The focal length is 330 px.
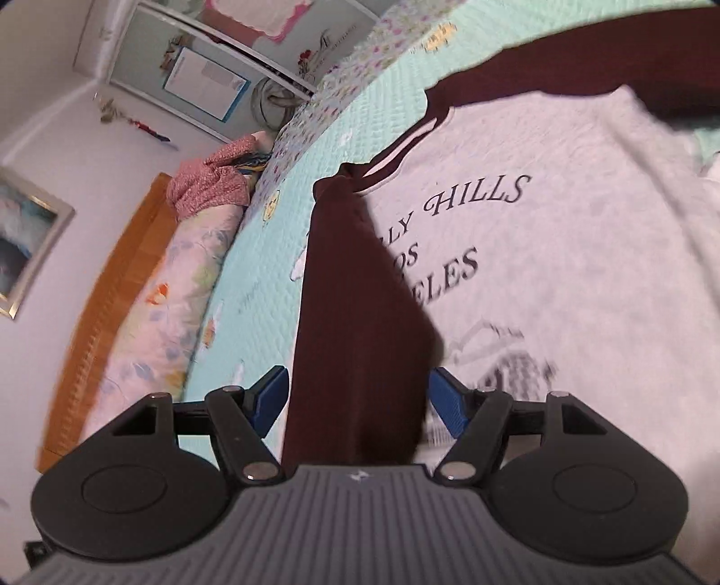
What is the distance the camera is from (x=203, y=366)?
0.74 meters

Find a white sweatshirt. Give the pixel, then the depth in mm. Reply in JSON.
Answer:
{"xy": [562, 253], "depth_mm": 145}

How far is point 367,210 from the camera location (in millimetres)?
330

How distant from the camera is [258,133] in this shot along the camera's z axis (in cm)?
143.8

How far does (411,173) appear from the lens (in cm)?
30.2

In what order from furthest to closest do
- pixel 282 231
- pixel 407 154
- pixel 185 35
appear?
pixel 185 35, pixel 282 231, pixel 407 154

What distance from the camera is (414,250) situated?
0.803 ft

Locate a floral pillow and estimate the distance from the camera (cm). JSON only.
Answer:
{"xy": [171, 292], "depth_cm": 93.4}

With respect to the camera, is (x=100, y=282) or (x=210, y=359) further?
(x=100, y=282)

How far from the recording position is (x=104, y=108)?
1.57 metres

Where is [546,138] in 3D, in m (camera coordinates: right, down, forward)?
(0.118, -0.100, 0.176)

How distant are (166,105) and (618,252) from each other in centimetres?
287.0

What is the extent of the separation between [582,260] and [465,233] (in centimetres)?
8.8

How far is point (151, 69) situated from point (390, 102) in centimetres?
244.1

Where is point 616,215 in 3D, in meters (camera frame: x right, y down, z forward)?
(0.121, -0.037, 0.124)

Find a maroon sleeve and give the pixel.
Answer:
(360, 315)

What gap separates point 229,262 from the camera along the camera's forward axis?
3.289ft

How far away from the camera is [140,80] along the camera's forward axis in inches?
68.87

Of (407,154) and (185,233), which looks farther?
(185,233)

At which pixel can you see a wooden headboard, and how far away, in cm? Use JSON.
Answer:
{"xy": [104, 292], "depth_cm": 123.6}

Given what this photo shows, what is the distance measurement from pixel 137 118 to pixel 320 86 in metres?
1.64
